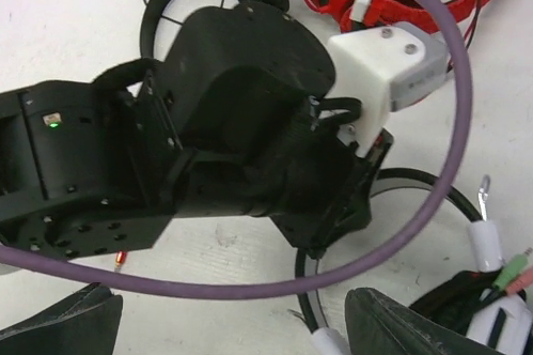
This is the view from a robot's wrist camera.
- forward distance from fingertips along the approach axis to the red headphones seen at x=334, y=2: 33.4 centimeters.
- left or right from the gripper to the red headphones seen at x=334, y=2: Right.
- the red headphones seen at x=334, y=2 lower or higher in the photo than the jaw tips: Higher.
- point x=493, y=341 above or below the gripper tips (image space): Below.
